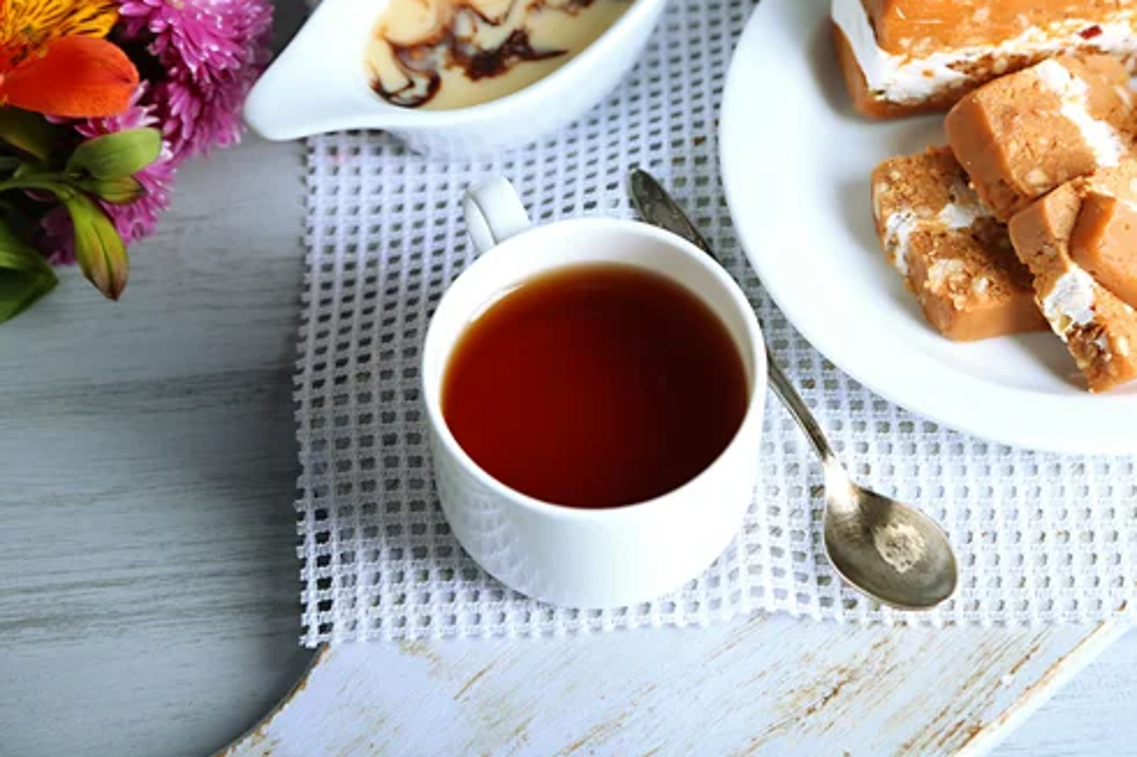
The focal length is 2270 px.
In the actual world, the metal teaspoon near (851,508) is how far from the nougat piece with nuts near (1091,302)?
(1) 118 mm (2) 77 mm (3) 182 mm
2
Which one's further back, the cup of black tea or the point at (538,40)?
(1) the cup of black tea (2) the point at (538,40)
2
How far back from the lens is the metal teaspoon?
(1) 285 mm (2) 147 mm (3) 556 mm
3
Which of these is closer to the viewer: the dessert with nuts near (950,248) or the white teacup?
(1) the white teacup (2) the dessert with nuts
1
